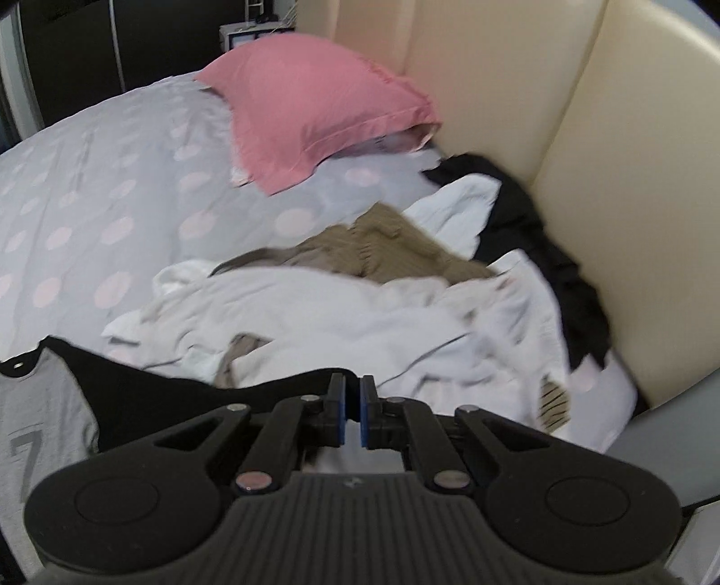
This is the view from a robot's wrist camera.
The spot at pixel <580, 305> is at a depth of 451 millimeters.
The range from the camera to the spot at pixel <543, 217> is 533 millimeters.
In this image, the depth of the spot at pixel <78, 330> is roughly 398 millimeters.
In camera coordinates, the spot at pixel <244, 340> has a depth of 354 millimeters.
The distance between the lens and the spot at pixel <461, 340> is 291 millimeters.
